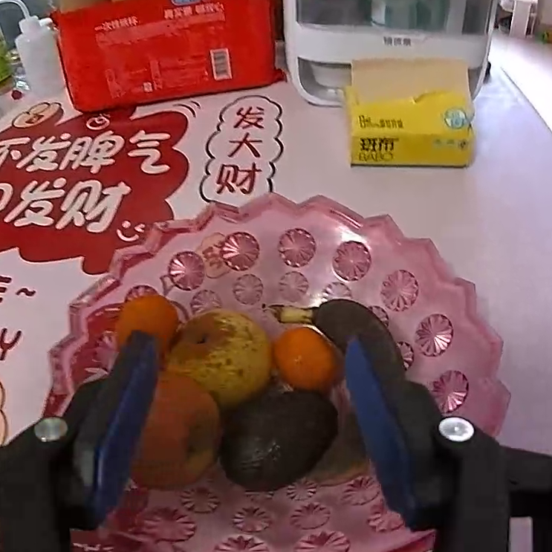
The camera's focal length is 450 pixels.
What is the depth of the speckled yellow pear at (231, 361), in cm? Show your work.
Actual span ≈ 6.6 cm
Opposite edges: (181, 325), (266, 386)
Apparent span = sqrt((266 - 181)^2 + (386 - 325)^2) = 105 px
Distance from the camera = focal length * actual span / apparent span = 450 * 6.6 / 105 = 28.3 cm
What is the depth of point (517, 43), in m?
2.393
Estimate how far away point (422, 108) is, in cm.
43.4
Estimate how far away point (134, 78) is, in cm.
55.5
